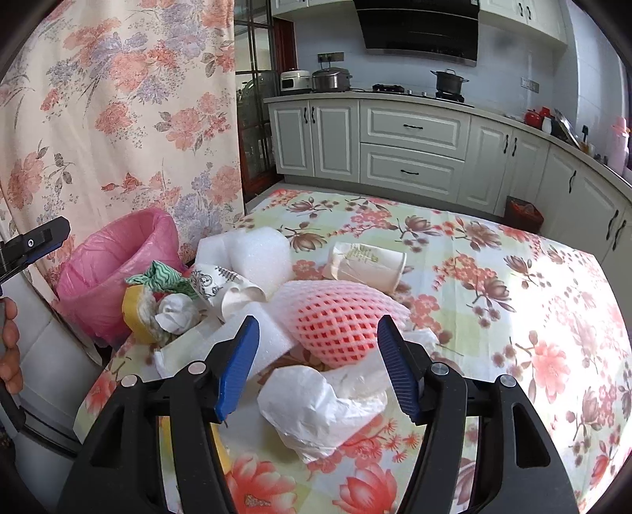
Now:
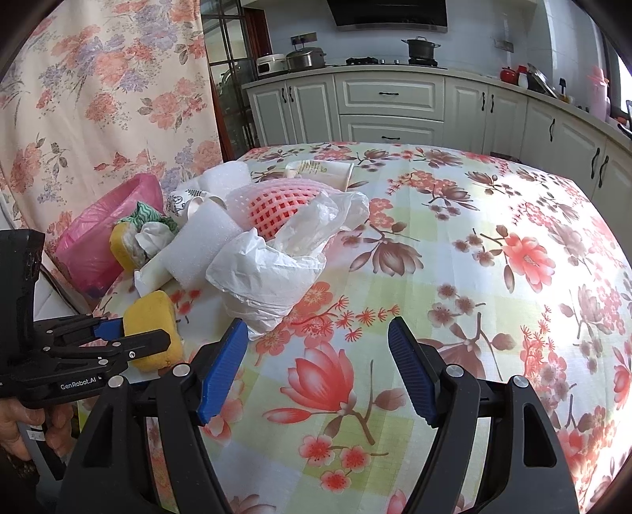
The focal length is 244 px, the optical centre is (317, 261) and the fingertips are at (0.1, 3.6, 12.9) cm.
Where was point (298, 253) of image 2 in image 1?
[363, 396]
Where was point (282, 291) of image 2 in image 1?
[345, 433]
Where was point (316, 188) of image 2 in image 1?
[377, 304]
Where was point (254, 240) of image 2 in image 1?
[325, 392]
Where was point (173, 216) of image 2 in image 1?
[201, 298]
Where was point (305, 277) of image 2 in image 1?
[368, 419]
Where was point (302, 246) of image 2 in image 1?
[369, 391]
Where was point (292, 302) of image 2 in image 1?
[351, 436]
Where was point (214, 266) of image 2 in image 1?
[274, 408]
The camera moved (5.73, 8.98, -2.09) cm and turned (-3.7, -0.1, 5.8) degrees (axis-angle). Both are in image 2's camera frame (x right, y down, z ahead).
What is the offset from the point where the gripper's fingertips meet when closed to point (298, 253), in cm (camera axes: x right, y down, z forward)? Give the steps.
Same point in image 1: (363, 396)
Lens distortion: too large to triangulate
Depth ~ 18.1 cm
Right of the camera = (x - centre x) * depth / focal length = (298 - 317) * 18.1 / 244 = -1.4 cm
Down from the camera = (y - centre y) * depth / focal length = (253 - 261) * 18.1 / 244 = -0.6 cm
Offset = (right, down, depth) - fingertips = (-1.4, -0.6, 18.1) - (0.1, 3.6, 12.9) = (-1.5, -4.2, 5.2) cm
Would the fingertips close on that exact spot? no
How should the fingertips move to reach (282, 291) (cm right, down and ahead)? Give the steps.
Same point in image 1: (345, 433)
Lens distortion: too large to triangulate
Depth ~ 17.0 cm
Right of the camera = (x - centre x) * depth / focal length = (282 - 317) * 17.0 / 244 = -2.4 cm
Down from the camera = (y - centre y) * depth / focal length = (291 - 261) * 17.0 / 244 = 2.1 cm
Offset = (right, down, depth) - fingertips = (-2.4, 2.1, 17.0) - (0.1, 3.6, 12.9) = (-2.5, -1.5, 4.1) cm
Would the fingertips close on that exact spot? no
